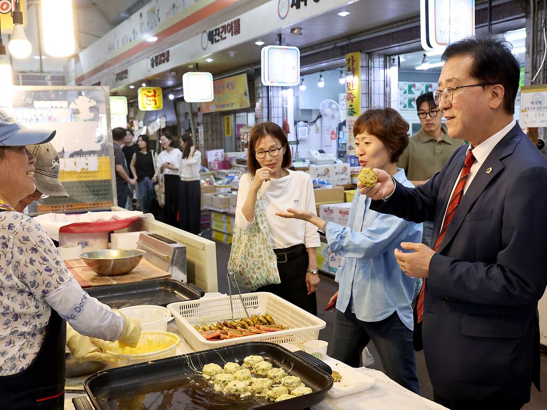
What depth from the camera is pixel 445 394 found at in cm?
177

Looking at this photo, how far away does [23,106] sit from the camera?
419 cm

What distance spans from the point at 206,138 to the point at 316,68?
195 inches

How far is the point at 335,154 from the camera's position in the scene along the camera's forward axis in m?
16.5

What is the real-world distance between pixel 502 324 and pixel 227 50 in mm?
9766

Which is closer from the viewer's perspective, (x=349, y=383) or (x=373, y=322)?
(x=349, y=383)

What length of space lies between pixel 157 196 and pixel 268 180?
724 cm

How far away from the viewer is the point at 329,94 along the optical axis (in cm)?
1730

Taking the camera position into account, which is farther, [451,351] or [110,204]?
[110,204]

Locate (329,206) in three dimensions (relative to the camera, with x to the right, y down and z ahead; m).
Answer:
(0.66, 0.02, 6.19)

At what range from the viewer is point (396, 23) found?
8446 mm

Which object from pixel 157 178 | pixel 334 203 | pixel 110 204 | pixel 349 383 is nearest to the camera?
pixel 349 383

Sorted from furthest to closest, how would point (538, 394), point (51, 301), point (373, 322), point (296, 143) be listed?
point (296, 143)
point (538, 394)
point (373, 322)
point (51, 301)

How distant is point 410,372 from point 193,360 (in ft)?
3.93

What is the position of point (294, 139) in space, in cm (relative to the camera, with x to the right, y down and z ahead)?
(53, -169, 1336)

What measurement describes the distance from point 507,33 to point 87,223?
8.03 meters

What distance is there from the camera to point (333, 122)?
653 inches

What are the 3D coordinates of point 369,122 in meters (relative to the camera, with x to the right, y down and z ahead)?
(0.46, -0.39, 2.48)

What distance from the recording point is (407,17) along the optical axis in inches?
319

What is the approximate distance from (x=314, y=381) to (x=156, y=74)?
13.4 metres

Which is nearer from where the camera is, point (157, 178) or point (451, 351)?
point (451, 351)

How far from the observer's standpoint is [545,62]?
6.13 metres

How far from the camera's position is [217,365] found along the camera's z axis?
5.39 feet
